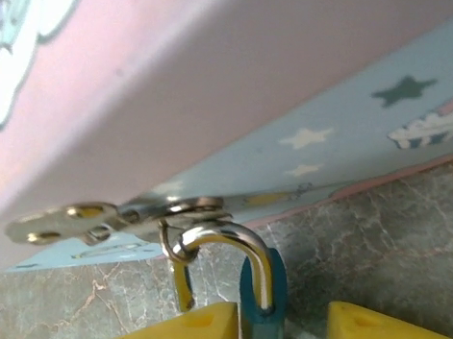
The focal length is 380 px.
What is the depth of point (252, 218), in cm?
9.8
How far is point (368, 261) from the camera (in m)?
0.094
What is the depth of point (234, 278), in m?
0.124
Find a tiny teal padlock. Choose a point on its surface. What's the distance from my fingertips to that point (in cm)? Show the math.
Where the fingertips would meet: at (284, 319), depth: about 9.3 cm
Tiny teal padlock: at (263, 325), depth: about 8.7 cm
Ahead = object depth - fingertip depth = 8.7 - 9.3 = -0.6 cm
Right of the fingertips: about -0.5 cm
Down from the fingertips: about -0.1 cm
Total distance = sqrt(ahead^2 + right^2 + down^2) = sqrt((-0.6)^2 + (-0.5)^2 + (-0.1)^2) = 0.8 cm
